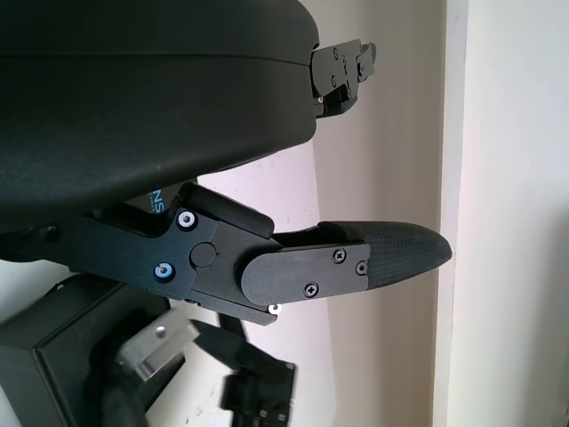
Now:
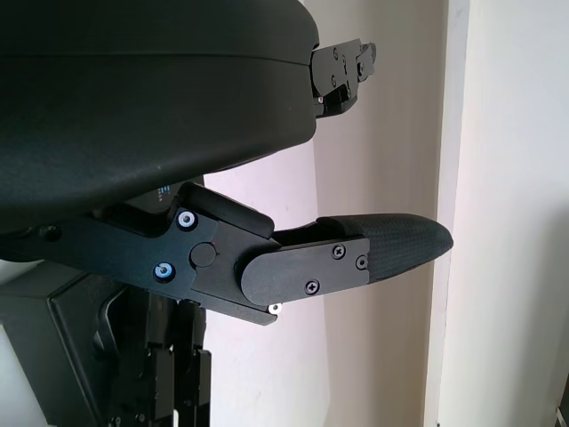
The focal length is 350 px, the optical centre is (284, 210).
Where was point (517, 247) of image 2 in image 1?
[523, 250]
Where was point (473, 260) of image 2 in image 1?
[478, 263]
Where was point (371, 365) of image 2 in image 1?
[377, 369]
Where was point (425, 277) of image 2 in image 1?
[429, 281]
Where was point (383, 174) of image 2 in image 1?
[384, 179]
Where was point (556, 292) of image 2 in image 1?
[565, 294]
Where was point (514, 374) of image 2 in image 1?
[523, 377]
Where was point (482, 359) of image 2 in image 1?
[490, 362]
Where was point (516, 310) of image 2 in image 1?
[523, 312]
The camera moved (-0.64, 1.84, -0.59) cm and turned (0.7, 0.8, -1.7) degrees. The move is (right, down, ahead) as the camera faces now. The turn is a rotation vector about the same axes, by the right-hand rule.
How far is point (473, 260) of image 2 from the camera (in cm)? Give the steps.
Match in image 1: (478, 263)
Lens distortion: small
Corrected for the turn = (478, 263) rotated by (-0.7, -0.8, 1.7) degrees = (470, 273)
Shift in y = 273 - 260 = 13 px
Pixels from centre = 273 - 210 = 63 px
Depth = (focal length * move down - pixels from centre * move ahead) / shift = (350 * 1.84 - 63 * (-0.59)) / 13 = (644 - (-37.17)) / 13 = 681.17 / 13 = 52.4 cm
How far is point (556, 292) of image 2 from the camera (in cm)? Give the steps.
Match in image 1: (565, 294)
Lens distortion: small
Corrected for the turn = (565, 294) rotated by (-0.7, -0.8, 1.7) degrees = (555, 306)
Shift in y = 306 - 292 = 14 px
Pixels from centre = 306 - 210 = 96 px
Depth = (focal length * move down - pixels from centre * move ahead) / shift = (350 * 1.84 - 96 * (-0.59)) / 14 = (644 - (-56.64)) / 14 = 700.64 / 14 = 50.0 cm
